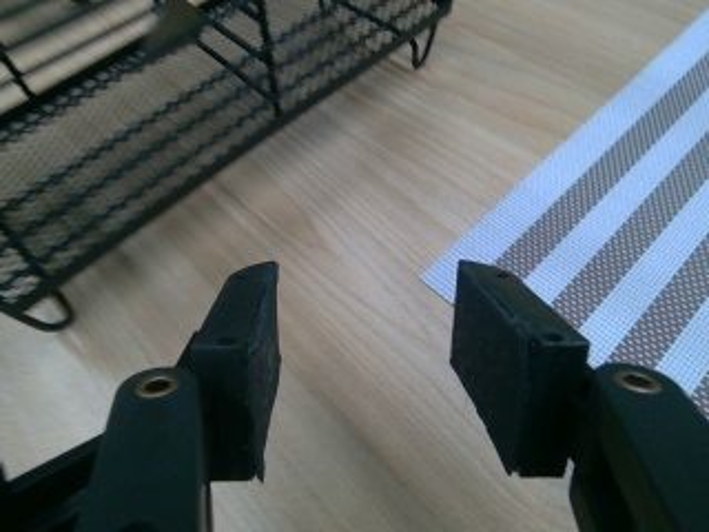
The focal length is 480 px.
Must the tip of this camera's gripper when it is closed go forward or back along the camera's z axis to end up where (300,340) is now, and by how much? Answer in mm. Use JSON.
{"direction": "forward", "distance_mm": 42}

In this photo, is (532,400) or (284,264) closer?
(532,400)

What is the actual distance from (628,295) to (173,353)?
149 mm

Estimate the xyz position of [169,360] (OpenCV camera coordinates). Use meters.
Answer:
(-0.059, 0.030, 0.151)

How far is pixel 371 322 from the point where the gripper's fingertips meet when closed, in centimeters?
4.7

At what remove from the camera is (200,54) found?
9.08 inches

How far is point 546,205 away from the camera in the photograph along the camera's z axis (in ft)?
0.597

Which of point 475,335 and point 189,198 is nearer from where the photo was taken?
point 475,335

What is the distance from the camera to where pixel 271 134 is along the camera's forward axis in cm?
16.3

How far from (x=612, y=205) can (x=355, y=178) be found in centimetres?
9.5

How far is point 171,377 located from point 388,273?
107 mm

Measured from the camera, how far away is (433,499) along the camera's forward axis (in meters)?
0.131

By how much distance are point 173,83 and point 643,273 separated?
0.686 feet

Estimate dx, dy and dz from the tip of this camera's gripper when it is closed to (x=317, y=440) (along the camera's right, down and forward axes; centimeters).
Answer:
(-1.3, 4.4, 2.6)

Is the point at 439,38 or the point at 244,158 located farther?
the point at 439,38

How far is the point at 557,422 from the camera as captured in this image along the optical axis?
2.95 inches

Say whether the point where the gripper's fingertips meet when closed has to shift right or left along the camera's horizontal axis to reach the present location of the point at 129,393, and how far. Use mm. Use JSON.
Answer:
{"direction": "left", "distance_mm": 33}

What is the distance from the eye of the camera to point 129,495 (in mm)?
49

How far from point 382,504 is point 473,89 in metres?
0.172

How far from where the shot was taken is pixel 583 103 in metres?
0.210

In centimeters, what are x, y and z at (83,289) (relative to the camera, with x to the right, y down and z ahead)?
(-9.6, 0.8, 16.5)

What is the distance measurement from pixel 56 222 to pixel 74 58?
10.7 centimetres

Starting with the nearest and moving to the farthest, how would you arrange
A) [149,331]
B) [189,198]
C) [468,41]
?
[149,331], [189,198], [468,41]

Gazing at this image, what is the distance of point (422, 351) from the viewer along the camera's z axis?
15.2 cm

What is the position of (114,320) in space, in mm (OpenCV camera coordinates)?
(-82, 18, 158)

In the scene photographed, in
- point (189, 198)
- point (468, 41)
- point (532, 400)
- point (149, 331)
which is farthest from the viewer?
point (468, 41)

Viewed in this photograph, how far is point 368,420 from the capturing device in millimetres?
141
